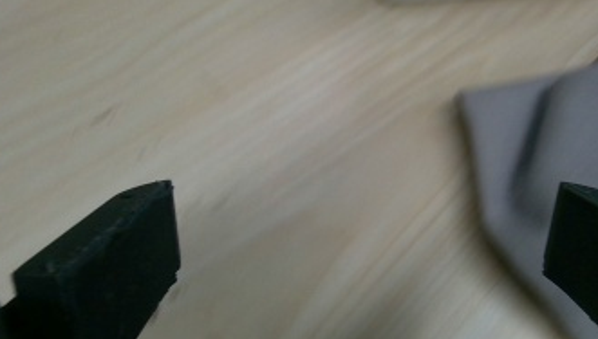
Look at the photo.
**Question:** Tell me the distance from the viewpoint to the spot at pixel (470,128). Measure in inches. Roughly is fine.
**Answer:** Depth: 6 in.

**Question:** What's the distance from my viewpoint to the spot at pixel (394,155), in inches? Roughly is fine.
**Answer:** Around 6 in.

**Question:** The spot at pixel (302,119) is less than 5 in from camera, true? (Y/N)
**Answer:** N

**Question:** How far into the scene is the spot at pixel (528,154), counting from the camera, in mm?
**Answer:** It's 147 mm away.

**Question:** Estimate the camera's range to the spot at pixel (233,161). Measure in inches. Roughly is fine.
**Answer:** That's 6 in.

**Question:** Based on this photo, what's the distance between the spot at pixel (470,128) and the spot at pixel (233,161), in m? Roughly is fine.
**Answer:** About 0.10 m apart.

